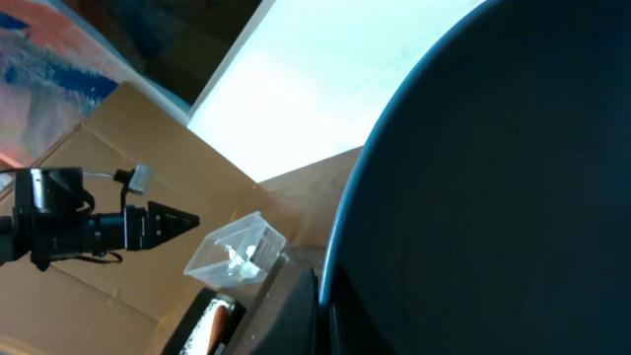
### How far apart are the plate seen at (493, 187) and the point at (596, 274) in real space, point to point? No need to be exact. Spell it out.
Seven centimetres.

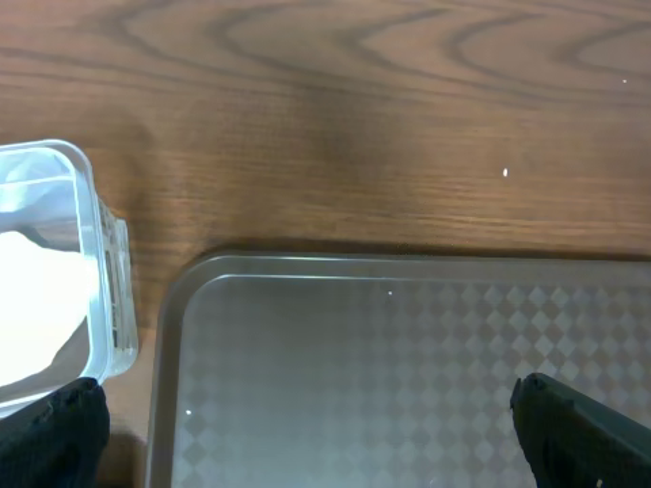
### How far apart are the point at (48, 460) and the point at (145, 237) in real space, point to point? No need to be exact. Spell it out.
Twenty-five centimetres.

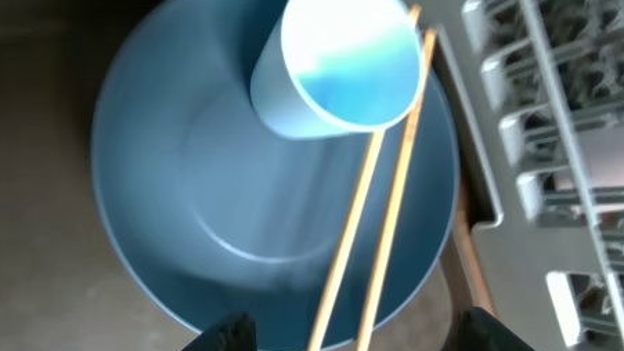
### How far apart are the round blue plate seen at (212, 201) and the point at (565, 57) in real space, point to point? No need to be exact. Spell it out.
Thirty-two centimetres.

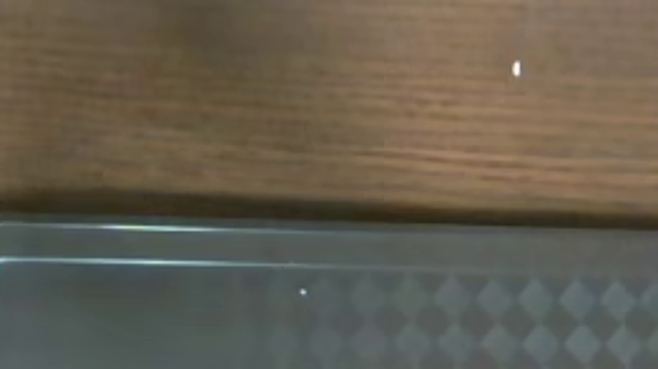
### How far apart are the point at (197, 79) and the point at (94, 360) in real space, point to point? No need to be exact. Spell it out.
Twelve centimetres.

